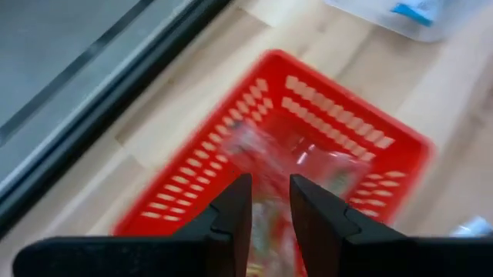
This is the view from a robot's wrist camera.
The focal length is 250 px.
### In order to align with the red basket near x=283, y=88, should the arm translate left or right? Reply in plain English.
Relative to the gripper, the red basket near x=283, y=88 is on the right.

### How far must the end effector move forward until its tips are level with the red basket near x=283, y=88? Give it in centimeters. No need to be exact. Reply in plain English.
In the pointing direction, the distance still to close between the jaws and the red basket near x=283, y=88 is 8 centimeters.

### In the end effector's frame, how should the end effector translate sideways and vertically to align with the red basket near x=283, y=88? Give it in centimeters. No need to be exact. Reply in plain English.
In the end effector's frame, pointing the fingers straight at the red basket near x=283, y=88 calls for a shift of 1 centimeter to the right and 3 centimeters up.

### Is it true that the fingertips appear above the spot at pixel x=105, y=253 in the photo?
Yes.

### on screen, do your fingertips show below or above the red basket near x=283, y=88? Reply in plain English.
The fingertips appear below the red basket near x=283, y=88 in the 2D image.

